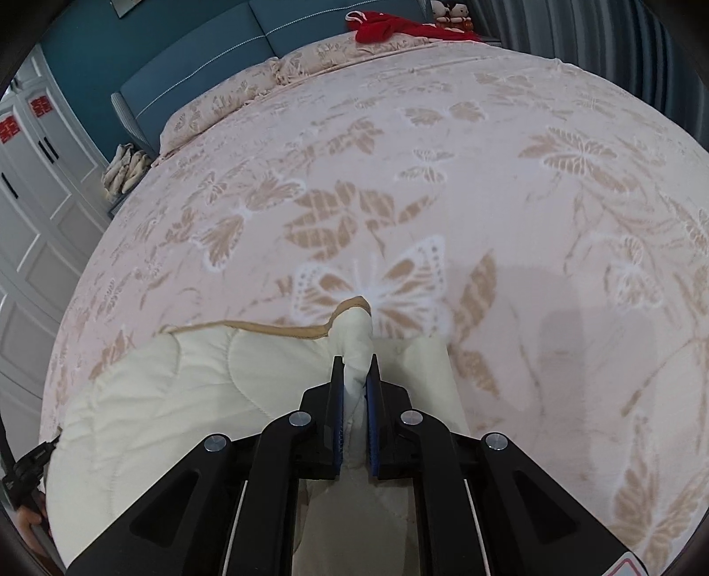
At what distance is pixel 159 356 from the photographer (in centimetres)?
19.7

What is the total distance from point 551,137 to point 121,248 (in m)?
0.800

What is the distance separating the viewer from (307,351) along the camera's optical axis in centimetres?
15.4

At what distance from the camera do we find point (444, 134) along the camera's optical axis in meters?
0.260

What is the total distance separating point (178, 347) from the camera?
191 millimetres

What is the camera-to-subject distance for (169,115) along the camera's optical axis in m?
1.004

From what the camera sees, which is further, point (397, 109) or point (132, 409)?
point (397, 109)

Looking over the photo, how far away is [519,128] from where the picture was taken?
0.237 m

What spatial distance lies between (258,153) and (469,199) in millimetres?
374

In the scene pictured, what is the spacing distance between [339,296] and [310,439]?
0.115m

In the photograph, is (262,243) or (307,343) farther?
(262,243)

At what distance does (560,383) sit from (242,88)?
1.335 m

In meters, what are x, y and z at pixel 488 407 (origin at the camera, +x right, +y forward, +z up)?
(0.062, 0.112, -0.052)

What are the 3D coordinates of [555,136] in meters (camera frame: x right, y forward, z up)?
(0.231, 0.213, 0.187)

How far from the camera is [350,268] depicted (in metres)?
0.188

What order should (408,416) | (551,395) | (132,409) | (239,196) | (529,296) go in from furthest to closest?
1. (239,196)
2. (132,409)
3. (529,296)
4. (551,395)
5. (408,416)

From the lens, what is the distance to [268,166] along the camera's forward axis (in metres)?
0.348
